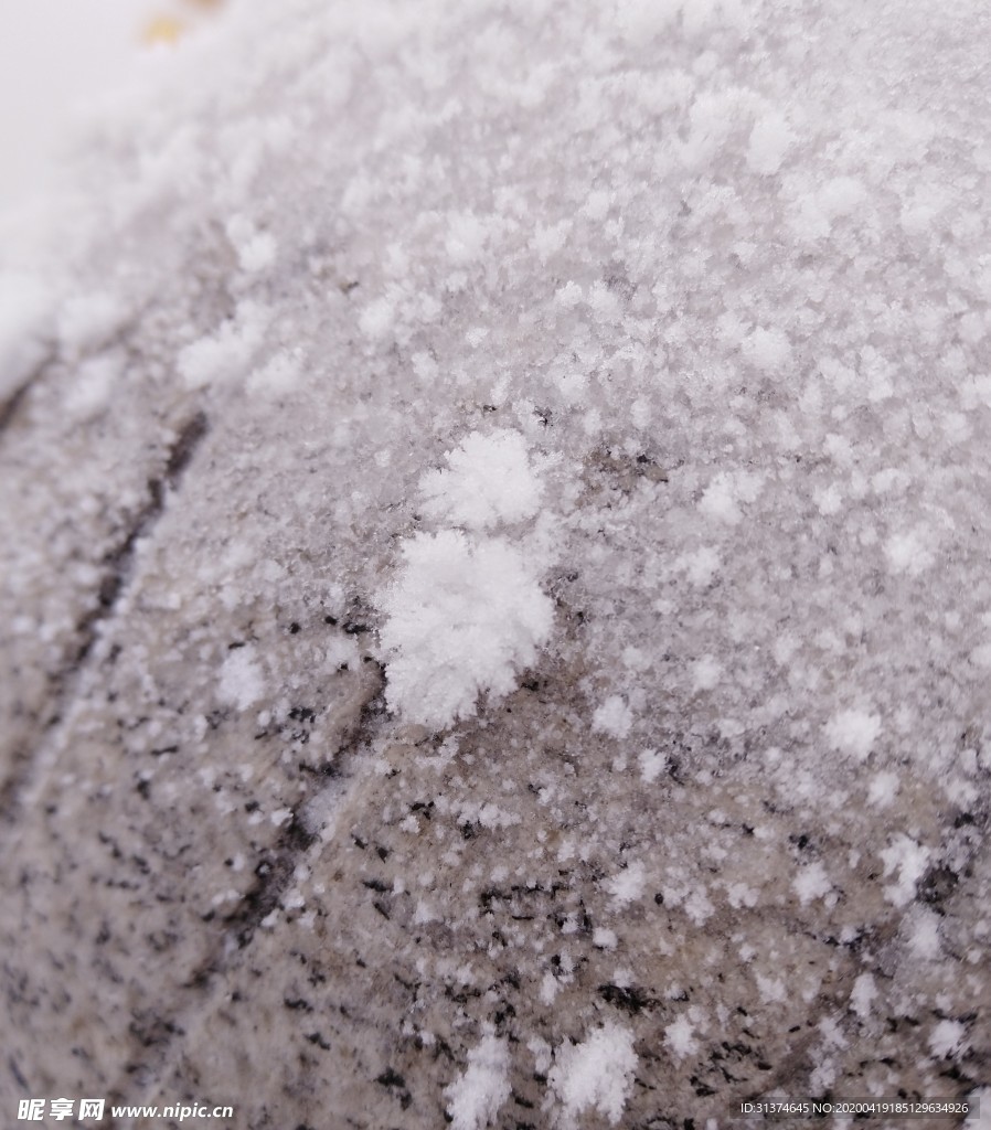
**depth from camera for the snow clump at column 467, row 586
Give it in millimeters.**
127 mm

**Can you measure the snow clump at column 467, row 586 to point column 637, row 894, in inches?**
1.5 in

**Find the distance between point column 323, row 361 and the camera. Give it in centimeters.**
13.9 cm

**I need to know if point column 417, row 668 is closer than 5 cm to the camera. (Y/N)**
N

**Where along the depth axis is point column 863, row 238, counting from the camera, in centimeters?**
12.7 cm

